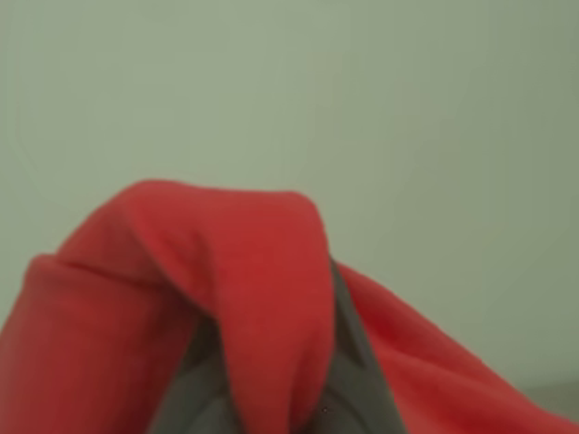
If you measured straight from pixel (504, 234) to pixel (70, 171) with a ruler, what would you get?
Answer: Roughly 36.8 cm in a straight line.
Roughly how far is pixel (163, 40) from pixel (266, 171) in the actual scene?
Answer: That's roughly 12.1 cm.
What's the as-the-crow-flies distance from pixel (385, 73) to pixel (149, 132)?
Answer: About 18.2 cm.
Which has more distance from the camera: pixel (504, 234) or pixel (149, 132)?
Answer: The farther one is pixel (504, 234).
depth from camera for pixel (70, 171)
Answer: Looks like 47.6 cm.
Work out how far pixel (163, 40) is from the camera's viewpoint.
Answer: I'd estimate 46.6 cm.
